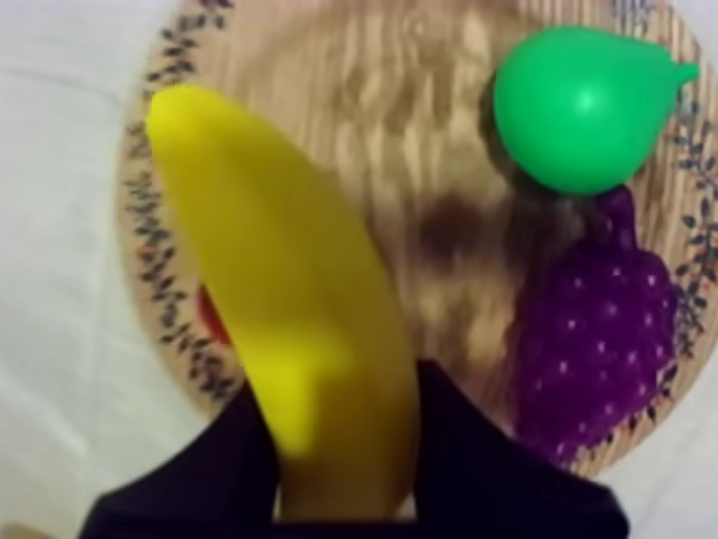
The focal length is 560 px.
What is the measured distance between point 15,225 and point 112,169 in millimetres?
97

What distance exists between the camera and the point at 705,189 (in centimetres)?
23.4

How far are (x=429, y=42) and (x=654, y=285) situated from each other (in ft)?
0.51

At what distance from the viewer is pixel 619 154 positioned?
19.5cm

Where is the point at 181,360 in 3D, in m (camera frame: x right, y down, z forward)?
(-0.102, 0.053, 0.305)

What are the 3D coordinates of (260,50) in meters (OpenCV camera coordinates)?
(-0.050, -0.112, 0.266)

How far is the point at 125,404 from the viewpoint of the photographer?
0.34 m

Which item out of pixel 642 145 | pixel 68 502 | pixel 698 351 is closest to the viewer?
pixel 642 145

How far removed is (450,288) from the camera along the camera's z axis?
0.28 m

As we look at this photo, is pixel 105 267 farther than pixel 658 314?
Yes

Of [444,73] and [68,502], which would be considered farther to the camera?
[68,502]

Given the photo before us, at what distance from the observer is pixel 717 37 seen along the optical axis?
0.22 metres

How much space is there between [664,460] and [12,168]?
0.45m

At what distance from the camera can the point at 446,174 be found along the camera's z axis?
0.876 feet

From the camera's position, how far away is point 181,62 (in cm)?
27.0

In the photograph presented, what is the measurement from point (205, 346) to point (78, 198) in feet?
0.41

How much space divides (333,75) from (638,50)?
147mm

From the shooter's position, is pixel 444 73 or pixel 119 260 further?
pixel 119 260

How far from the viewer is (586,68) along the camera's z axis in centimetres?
18.8

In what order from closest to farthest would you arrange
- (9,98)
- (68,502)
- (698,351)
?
(698,351), (9,98), (68,502)

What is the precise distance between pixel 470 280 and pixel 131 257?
18.7cm

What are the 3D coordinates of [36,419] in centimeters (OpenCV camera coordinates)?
(-24.5, 11.5, 36.0)

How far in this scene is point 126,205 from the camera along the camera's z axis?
0.29 metres
